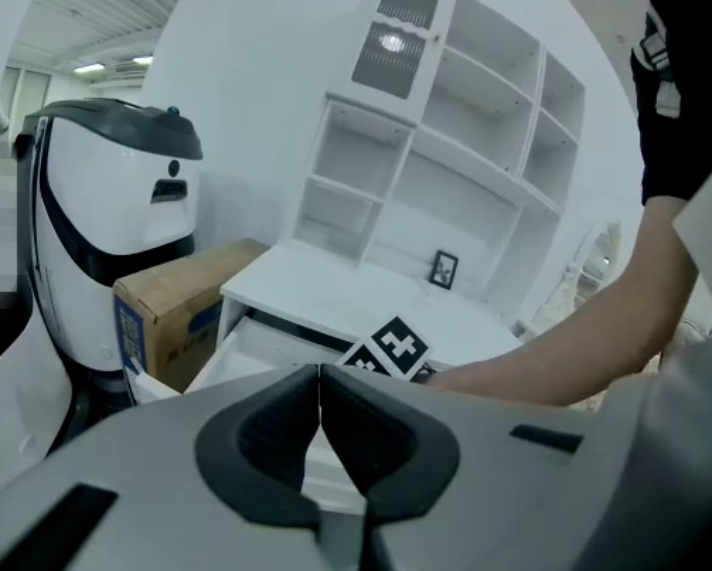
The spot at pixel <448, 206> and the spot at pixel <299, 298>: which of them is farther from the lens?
It's the spot at pixel <448, 206>.
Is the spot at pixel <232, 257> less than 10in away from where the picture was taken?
No
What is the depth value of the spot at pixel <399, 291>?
30.4in.
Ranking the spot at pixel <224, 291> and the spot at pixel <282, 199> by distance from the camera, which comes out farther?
The spot at pixel <282, 199> lies farther out.
